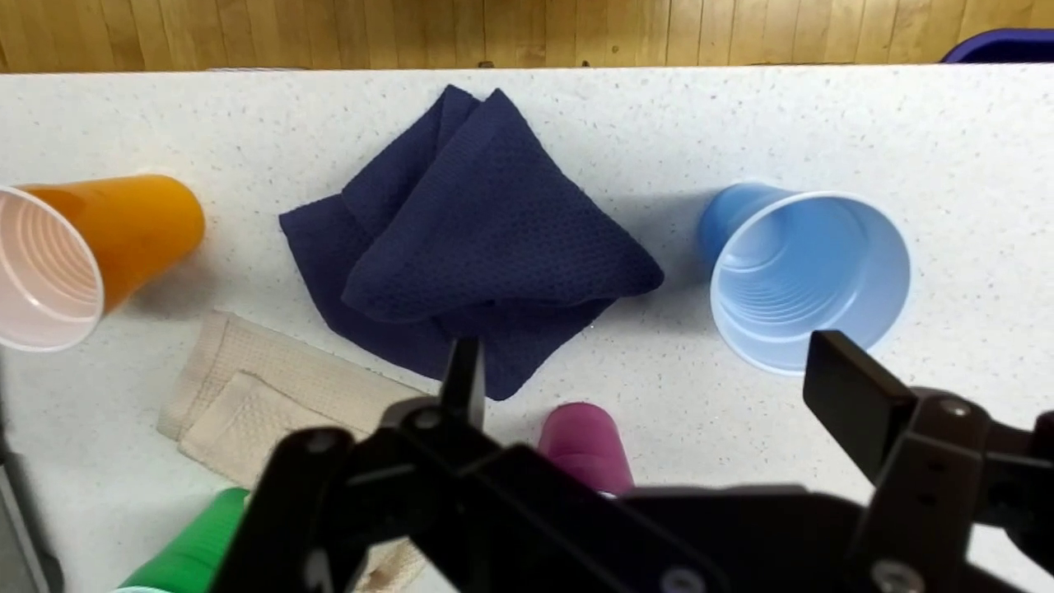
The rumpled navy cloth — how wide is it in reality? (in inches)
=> 7.3
